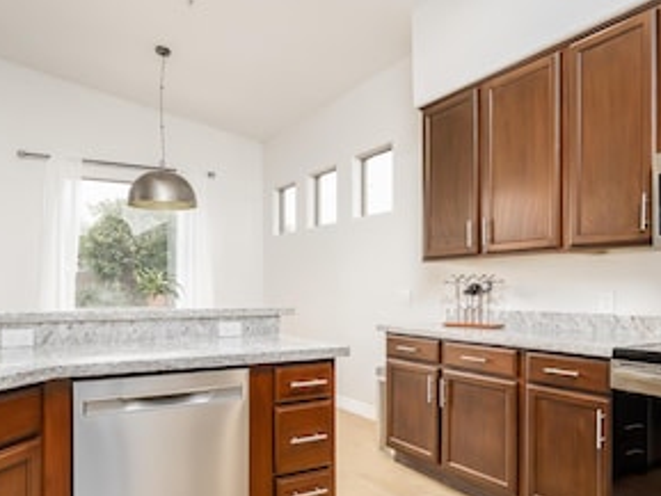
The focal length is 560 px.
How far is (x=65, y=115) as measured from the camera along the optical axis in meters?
5.74

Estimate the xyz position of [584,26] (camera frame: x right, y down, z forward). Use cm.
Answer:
(120, -104, 287)

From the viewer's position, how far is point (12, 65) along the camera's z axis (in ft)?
17.9

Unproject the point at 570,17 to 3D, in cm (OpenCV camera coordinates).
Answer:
(116, -111, 294)

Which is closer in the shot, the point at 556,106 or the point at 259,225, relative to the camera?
the point at 556,106

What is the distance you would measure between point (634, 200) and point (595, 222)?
0.20 meters

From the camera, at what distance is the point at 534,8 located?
10.3 feet

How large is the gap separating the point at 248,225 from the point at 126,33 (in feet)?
9.20

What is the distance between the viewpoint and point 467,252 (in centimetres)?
348

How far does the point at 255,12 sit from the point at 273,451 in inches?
124

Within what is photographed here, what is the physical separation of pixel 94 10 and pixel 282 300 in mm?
3517

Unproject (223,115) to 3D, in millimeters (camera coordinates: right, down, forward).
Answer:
(-1224, -1440, 6311)

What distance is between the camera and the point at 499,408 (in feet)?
9.31

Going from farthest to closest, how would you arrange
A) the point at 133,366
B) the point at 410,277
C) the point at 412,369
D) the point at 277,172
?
the point at 277,172 > the point at 410,277 > the point at 412,369 > the point at 133,366

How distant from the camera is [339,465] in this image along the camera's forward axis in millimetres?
3599

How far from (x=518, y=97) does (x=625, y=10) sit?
62 centimetres

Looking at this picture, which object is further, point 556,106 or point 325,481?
point 556,106

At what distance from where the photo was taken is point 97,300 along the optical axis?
563 cm

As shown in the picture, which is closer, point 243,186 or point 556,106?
point 556,106

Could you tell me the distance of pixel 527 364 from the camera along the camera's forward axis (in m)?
2.72

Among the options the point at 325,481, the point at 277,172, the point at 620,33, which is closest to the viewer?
the point at 325,481

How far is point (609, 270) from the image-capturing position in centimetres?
303

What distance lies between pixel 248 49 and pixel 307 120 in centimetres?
152
